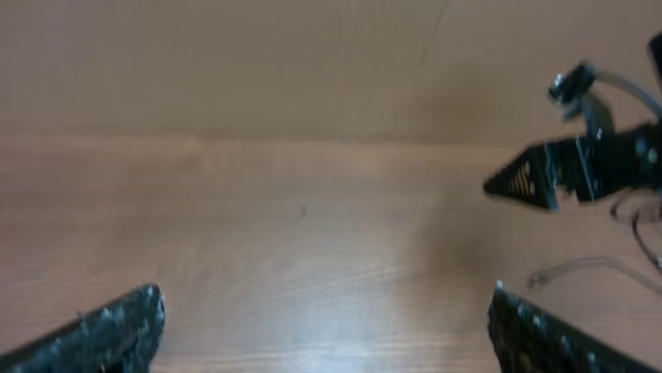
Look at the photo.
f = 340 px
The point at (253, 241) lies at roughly fifty-two centimetres from the camera.
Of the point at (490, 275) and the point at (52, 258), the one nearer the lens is the point at (52, 258).
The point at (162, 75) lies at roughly fifty-two centimetres from the camera.
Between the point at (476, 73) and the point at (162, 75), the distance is fifty-two centimetres.
